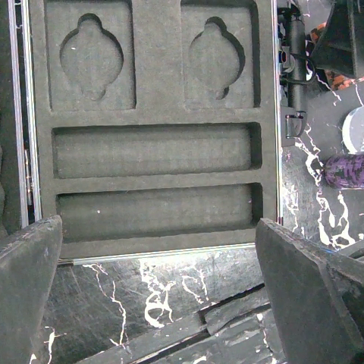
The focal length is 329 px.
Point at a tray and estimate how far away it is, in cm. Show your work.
Pixel: (158, 99)
Edges: (35, 131), (275, 118)
Size in the image = sqrt((275 - 35)^2 + (131 - 118)^2) = 240 px
Physical size ≈ 19.8 cm
Distance = focal length * physical size / size in the image = 329 * 19.8 / 240 = 27.1 cm
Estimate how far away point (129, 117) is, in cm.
26.1
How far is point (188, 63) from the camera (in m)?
0.278
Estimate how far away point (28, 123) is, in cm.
24.9
